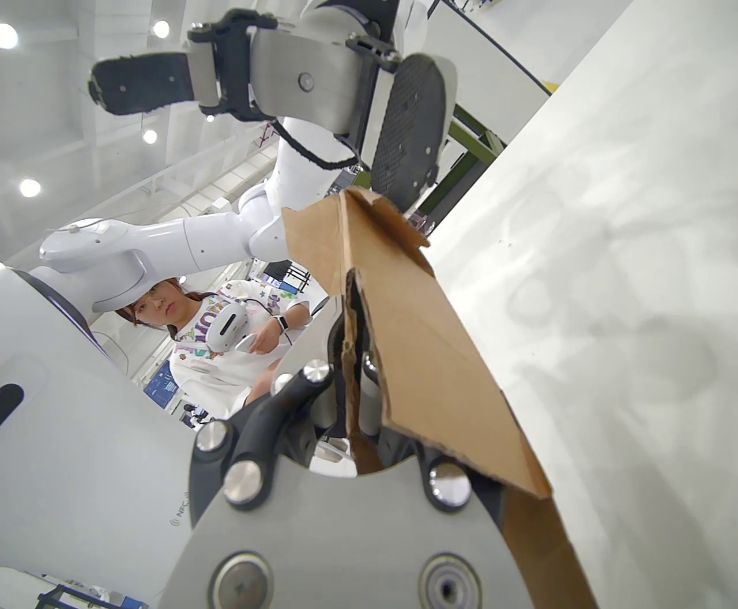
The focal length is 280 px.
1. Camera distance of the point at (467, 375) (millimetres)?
about 80 millimetres
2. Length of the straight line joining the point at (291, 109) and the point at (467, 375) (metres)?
about 0.152 metres
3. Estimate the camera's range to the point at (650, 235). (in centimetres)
about 18.2 centimetres
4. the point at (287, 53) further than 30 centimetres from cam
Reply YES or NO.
NO
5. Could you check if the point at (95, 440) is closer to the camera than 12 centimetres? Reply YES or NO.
NO
